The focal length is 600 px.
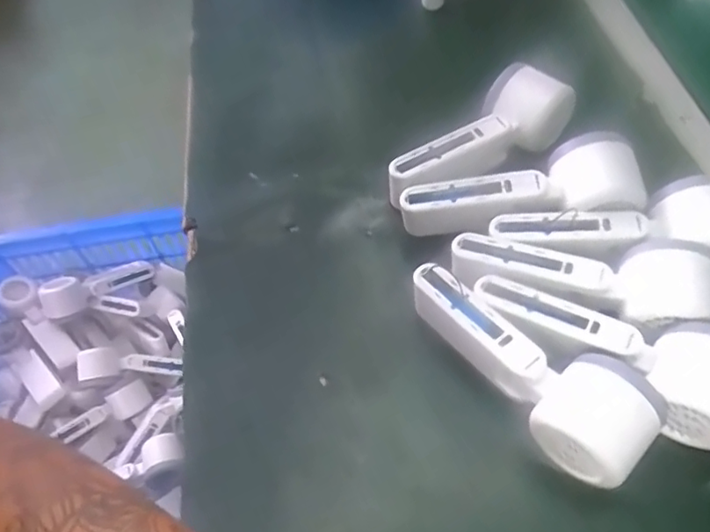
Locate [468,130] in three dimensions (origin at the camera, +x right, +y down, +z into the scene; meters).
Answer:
(0.084, -0.101, 0.448)

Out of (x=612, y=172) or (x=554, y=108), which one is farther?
(x=554, y=108)

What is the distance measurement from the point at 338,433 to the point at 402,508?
0.06 meters

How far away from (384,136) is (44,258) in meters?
0.50

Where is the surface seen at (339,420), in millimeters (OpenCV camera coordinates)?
(-10, 99, 384)

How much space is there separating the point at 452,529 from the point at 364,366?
11.2 cm

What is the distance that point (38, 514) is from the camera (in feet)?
0.90

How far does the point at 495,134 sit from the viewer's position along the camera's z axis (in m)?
0.45

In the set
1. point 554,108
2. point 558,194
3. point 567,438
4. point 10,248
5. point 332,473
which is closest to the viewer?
point 567,438

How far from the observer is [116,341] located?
0.85 meters

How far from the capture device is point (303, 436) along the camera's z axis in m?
0.38

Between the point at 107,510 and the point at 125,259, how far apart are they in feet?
2.15

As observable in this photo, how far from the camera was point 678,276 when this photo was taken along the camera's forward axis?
357mm

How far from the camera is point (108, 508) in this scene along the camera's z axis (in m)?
0.29

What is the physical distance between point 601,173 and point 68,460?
1.190 feet

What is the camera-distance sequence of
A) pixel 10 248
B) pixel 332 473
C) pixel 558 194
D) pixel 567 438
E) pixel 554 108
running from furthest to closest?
pixel 10 248 → pixel 554 108 → pixel 558 194 → pixel 332 473 → pixel 567 438

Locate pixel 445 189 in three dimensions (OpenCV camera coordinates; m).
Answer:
(0.064, -0.054, 0.427)

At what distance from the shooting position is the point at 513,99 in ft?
1.53

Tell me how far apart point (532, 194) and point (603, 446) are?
17.2 centimetres

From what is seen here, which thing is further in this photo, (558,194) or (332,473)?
(558,194)

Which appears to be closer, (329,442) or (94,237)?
(329,442)

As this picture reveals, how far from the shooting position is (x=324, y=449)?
0.38 meters

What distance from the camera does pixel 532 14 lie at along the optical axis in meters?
0.76
